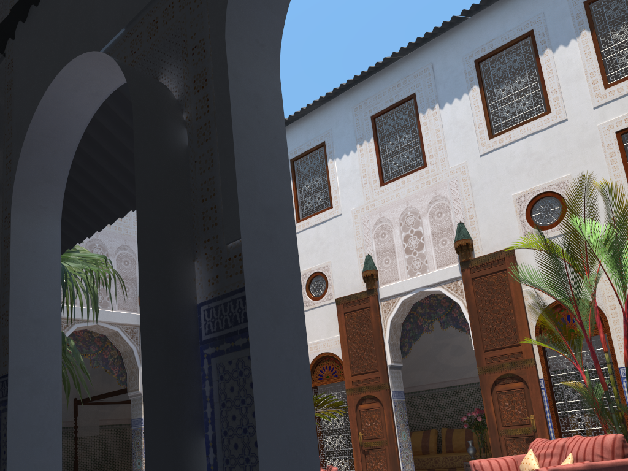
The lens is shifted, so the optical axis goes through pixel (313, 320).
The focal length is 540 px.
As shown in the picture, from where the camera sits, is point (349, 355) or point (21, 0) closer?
point (21, 0)

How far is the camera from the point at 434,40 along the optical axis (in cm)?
630

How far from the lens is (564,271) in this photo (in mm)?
4135

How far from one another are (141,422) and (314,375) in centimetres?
219

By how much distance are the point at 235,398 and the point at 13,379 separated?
78 centimetres

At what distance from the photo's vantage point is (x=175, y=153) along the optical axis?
1.26m

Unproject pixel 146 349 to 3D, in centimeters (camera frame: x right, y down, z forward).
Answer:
(-34, 6, 109)

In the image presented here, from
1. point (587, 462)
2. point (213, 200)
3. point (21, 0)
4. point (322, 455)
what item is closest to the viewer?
point (213, 200)

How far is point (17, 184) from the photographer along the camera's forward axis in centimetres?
161

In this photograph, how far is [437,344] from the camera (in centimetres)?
841

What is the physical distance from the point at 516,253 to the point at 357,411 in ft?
8.22

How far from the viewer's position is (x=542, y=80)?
543 centimetres

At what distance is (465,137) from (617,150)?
1564mm

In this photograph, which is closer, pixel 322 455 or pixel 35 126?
pixel 35 126

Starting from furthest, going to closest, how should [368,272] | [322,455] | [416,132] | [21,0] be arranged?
[416,132] → [322,455] → [368,272] → [21,0]

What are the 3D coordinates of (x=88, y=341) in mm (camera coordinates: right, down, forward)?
(-2611, 242, 6207)

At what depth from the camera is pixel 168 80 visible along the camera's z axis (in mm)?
1385

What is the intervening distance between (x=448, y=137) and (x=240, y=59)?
18.1 feet

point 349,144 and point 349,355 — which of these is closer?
point 349,355

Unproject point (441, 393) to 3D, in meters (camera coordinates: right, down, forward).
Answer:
(1.96, 1.13, 8.29)

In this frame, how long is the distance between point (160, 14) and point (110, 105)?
96 cm

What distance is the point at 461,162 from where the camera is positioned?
5.92 meters

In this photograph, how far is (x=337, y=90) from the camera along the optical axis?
7.12 m
